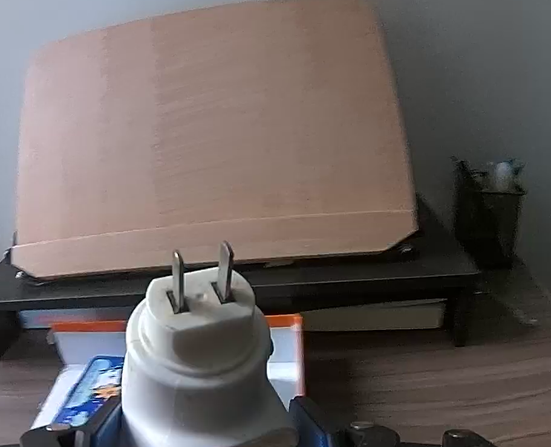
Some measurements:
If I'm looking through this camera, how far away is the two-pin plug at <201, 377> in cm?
About 9.7 centimetres.
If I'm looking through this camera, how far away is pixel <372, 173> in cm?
About 40.1 centimetres.
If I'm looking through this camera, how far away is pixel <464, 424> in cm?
About 29.8 centimetres.
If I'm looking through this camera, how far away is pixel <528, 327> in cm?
About 39.5 centimetres.
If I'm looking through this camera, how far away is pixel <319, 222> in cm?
About 37.9 centimetres.
